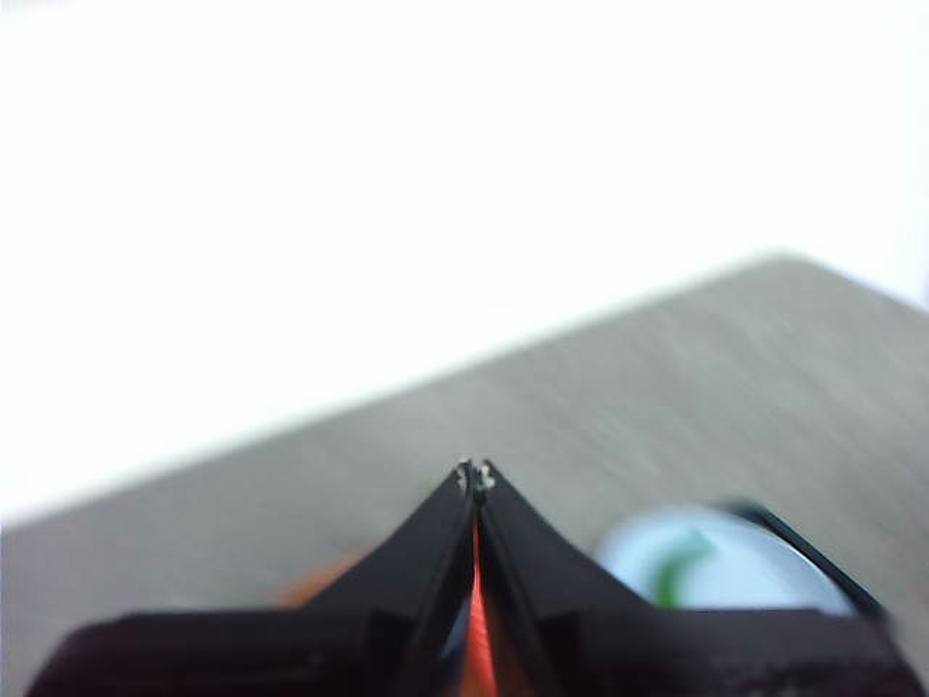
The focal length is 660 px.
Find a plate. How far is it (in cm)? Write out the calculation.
Position in the image: (725, 567)
Endpoints: (597, 553), (812, 562)
Size in pixels = √((812 − 597)² + (562 − 553)²) = 215 px
Actual size ≈ 19.1 cm
Depth = focal length × actual size ÷ size in pixels = 660 × 19.1 ÷ 215 = 58.6 cm
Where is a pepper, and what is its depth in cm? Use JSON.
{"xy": [678, 567], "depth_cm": 60.2}
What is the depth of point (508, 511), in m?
0.106
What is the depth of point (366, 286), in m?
0.755
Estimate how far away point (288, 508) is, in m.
0.682
